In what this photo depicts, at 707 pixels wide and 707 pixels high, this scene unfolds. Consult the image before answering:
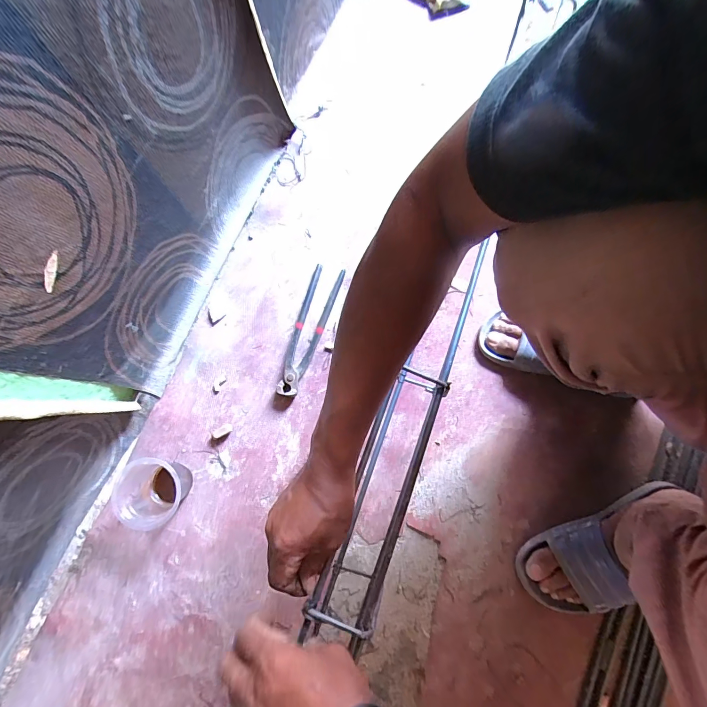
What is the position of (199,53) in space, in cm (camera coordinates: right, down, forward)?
(-18.8, -36.6, 43.4)

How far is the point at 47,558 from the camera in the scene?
20.84 inches

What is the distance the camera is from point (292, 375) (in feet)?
1.818

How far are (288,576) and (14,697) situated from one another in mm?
554

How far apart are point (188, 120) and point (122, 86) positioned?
0.104m

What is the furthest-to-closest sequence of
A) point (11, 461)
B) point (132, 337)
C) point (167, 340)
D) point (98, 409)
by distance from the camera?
point (167, 340) → point (132, 337) → point (98, 409) → point (11, 461)

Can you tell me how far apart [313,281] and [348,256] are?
8.4 cm

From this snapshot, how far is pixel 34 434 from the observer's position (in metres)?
0.405

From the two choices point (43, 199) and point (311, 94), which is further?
point (311, 94)

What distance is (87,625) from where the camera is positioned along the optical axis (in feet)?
1.703

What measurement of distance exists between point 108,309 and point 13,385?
12.7cm

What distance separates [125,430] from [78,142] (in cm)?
40.0

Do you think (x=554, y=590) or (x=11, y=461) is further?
(x=554, y=590)

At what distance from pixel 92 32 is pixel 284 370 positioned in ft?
1.350

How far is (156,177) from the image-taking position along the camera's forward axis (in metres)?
0.440

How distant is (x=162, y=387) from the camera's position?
1.873 ft

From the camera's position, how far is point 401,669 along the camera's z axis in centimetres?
50.0

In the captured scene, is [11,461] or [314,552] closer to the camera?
[314,552]

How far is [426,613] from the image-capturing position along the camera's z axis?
511mm

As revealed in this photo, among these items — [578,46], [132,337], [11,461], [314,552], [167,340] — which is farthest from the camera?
[167,340]

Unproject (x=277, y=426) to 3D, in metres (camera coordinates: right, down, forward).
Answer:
(-0.120, 0.115, 0.561)

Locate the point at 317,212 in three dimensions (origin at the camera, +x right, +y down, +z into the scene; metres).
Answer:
(-0.065, -0.252, 0.634)

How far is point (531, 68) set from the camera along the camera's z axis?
0.180m
